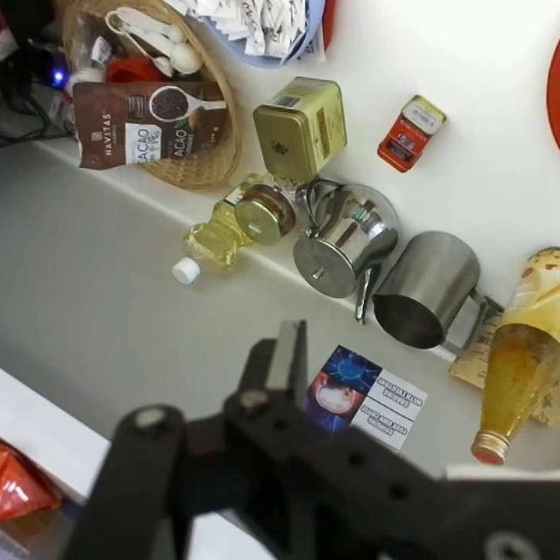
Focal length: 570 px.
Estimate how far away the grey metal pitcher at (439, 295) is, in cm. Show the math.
Real size: about 15.3 cm
Opposite edges: (407, 345), (471, 248)
Size in the image = sqrt((471 - 407)^2 + (345 - 248)^2) = 116 px
Distance from the camera = focal length * real size / size in the image = 570 * 15.3 / 116 = 75.2 cm
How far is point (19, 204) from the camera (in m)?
0.861
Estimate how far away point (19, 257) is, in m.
0.801
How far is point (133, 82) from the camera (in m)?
0.714
